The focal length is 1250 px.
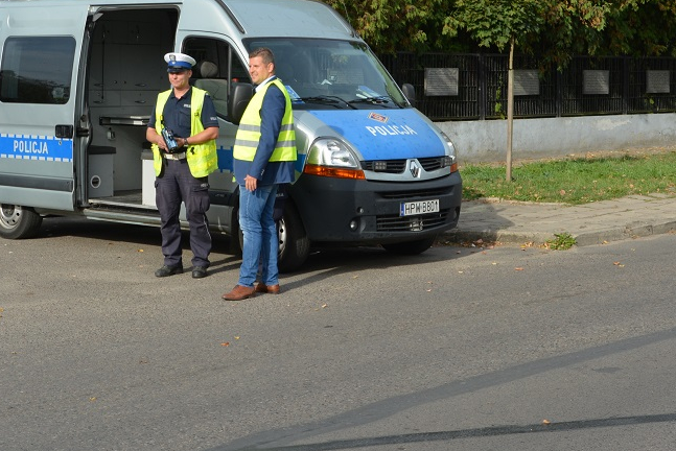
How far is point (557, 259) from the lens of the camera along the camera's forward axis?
467 inches

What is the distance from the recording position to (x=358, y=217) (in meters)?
10.9

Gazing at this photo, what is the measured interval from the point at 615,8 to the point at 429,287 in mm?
15064

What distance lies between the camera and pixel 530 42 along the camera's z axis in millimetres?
23350

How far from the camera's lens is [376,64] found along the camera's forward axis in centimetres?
1251

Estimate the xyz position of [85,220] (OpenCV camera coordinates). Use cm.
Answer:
(-303, -6, 1502)

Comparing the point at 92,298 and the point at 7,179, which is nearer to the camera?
the point at 92,298

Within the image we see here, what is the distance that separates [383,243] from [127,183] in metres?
3.26

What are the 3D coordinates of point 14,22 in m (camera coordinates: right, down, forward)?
(-3.48, -2.19, 13.40)

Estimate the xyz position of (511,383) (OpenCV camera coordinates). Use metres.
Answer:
(0.97, 0.88, 7.00)

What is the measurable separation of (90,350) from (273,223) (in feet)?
8.10

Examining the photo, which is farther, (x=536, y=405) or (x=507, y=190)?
(x=507, y=190)

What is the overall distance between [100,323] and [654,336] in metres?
3.87

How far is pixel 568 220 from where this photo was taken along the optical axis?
551 inches

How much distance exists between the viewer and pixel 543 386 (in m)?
6.92

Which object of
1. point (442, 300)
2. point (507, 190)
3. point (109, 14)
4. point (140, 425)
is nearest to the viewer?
point (140, 425)

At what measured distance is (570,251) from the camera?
1246 centimetres

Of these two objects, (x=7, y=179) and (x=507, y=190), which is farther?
(x=507, y=190)

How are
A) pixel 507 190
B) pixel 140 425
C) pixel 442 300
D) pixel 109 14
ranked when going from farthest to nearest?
pixel 507 190 → pixel 109 14 → pixel 442 300 → pixel 140 425

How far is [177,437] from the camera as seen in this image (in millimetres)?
6065

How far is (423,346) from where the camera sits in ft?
26.4

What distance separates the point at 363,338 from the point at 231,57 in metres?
4.12

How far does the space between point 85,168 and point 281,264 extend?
261 centimetres
